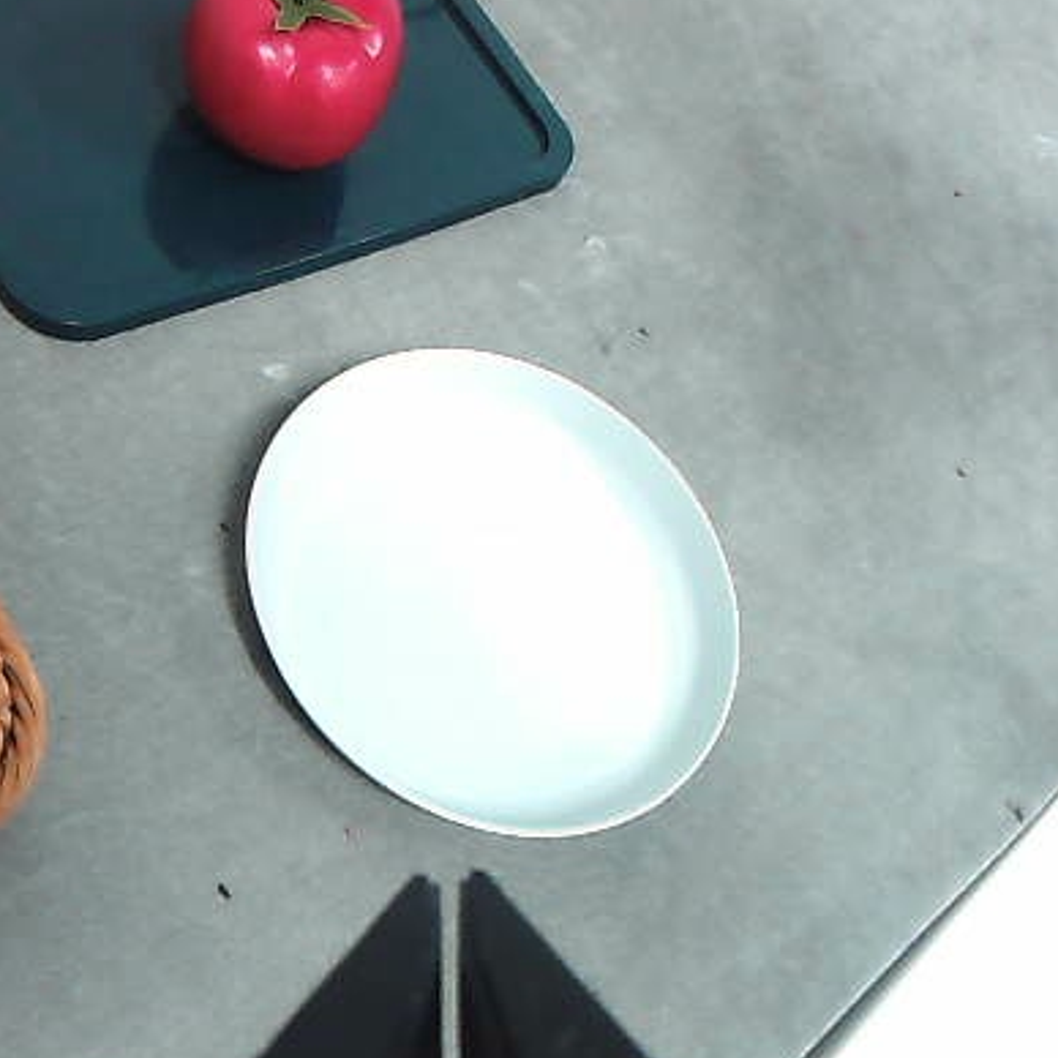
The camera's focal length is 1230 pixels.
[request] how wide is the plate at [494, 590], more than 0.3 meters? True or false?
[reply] false
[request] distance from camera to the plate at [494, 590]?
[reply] About 448 millimeters.
